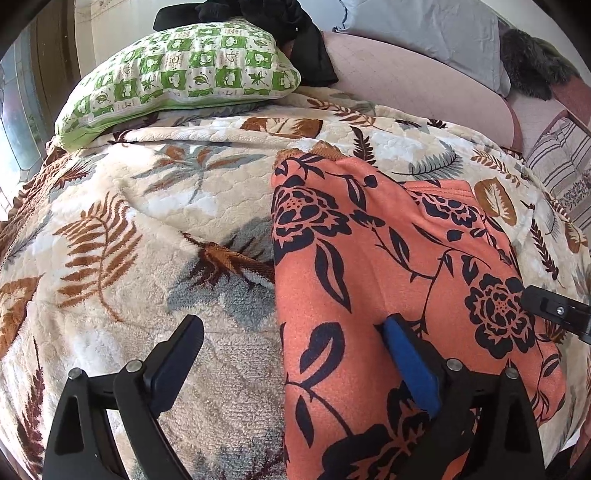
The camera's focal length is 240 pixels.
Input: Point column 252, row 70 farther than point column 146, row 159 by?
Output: ~4.3cm
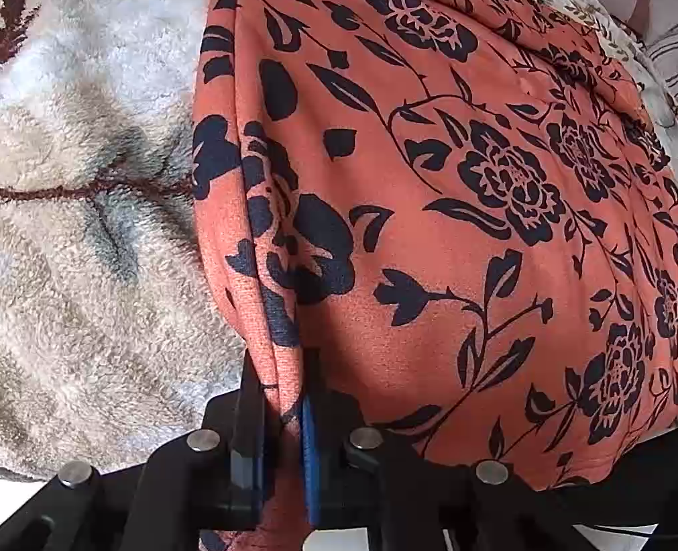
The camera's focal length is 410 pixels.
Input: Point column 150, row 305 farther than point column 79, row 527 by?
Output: ~6.1cm
